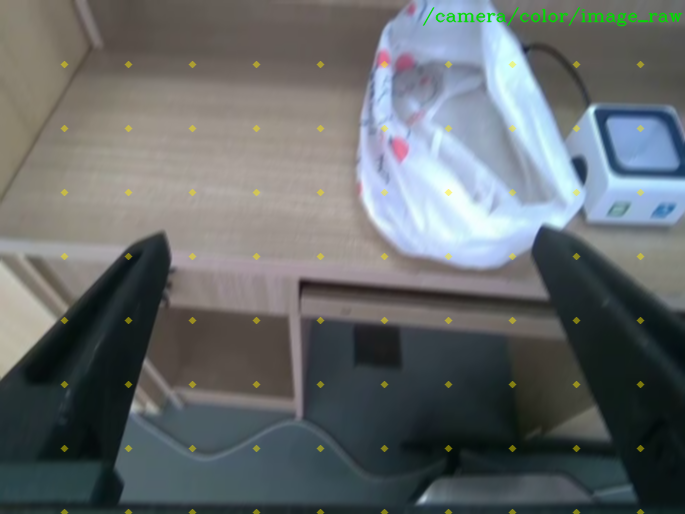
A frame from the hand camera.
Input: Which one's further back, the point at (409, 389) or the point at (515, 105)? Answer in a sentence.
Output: Of the point at (409, 389) and the point at (515, 105), the camera is farther from the point at (409, 389).
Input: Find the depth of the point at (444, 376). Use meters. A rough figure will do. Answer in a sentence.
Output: Looking through the camera, the point at (444, 376) is about 1.14 metres away.
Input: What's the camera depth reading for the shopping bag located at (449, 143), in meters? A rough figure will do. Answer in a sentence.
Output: The shopping bag located at (449, 143) is at a depth of 0.54 metres.
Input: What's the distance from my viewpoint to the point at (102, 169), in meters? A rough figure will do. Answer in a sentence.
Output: The z-distance from the camera to the point at (102, 169) is 0.49 metres.
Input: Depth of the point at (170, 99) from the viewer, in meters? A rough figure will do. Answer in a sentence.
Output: The point at (170, 99) lies at roughly 0.57 metres from the camera.
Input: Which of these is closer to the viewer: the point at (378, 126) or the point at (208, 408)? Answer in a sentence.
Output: Of the point at (378, 126) and the point at (208, 408), the shallower in depth is the point at (378, 126).
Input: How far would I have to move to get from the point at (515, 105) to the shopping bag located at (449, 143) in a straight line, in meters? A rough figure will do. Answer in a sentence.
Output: The actual distance between the point at (515, 105) and the shopping bag located at (449, 143) is close to 0.08 metres.
